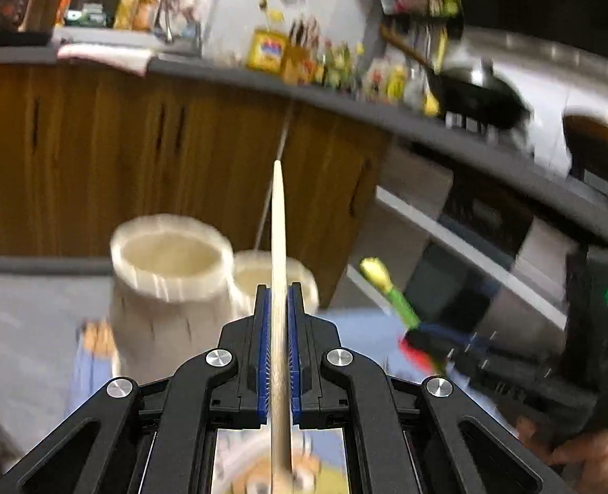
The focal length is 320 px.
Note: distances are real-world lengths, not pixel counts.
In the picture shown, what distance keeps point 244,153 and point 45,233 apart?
2.495ft

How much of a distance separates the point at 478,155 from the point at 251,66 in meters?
1.130

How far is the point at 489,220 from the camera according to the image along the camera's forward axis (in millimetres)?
528

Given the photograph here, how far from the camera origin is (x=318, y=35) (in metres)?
1.251

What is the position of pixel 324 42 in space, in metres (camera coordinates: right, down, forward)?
(0.102, -0.880, 1.196)

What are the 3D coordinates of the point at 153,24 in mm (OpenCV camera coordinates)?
(-679, -1005, 1088)

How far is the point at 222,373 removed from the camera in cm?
7.5

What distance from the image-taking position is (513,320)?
1.597 ft

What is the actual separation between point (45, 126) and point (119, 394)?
99.7 cm

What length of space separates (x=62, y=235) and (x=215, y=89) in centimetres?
71.5

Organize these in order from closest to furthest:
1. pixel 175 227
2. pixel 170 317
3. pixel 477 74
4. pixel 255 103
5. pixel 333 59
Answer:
1. pixel 170 317
2. pixel 175 227
3. pixel 477 74
4. pixel 255 103
5. pixel 333 59

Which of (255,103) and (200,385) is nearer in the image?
(200,385)

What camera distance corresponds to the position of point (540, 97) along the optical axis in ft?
2.628

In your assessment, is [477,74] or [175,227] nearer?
[175,227]

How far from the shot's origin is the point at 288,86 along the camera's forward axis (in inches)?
38.55

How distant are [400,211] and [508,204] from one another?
0.759 ft

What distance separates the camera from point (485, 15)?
0.799m

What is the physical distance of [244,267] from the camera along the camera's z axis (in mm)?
281

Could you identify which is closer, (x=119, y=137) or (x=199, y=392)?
(x=199, y=392)

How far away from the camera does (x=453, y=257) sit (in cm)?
59.8

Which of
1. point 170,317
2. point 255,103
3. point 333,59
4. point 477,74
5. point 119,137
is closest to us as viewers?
point 170,317

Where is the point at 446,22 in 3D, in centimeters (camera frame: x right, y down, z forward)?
(61.5, -90.2, 99.6)

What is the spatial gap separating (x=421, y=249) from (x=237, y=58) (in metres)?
1.146
